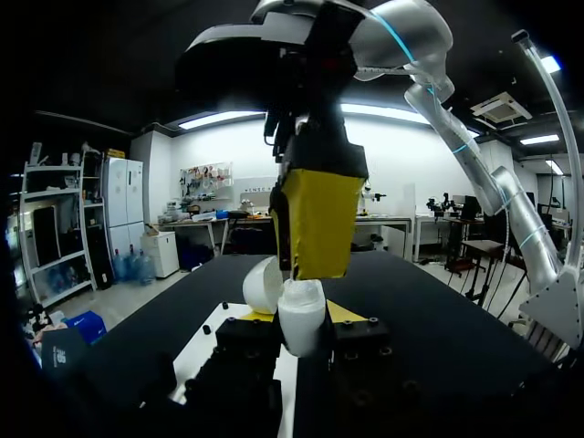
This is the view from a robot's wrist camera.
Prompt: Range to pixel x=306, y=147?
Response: Approximately 6.3cm

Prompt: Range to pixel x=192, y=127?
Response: Approximately 294.0cm

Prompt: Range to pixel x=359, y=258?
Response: Approximately 64.2cm

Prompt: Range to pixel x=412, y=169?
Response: Approximately 296.5cm

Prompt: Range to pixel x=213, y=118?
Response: Approximately 252.8cm

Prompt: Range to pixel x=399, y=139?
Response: Approximately 292.9cm

